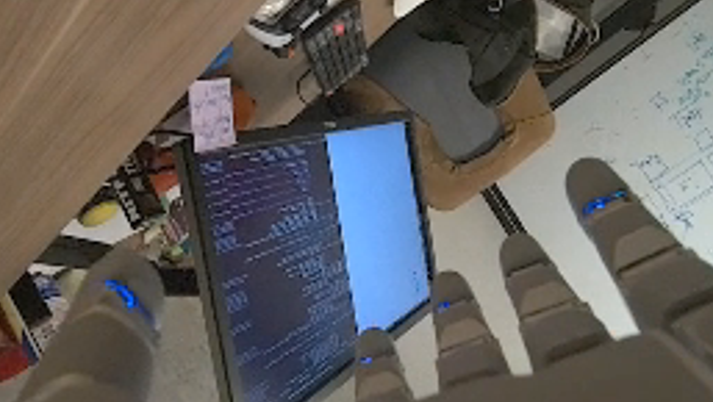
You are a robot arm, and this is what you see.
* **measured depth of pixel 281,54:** 39.7 inches
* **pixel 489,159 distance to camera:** 74.9 inches
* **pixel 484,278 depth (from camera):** 81.9 inches
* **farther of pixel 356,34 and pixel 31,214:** Pixel 356,34
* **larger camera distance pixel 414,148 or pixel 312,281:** Pixel 414,148
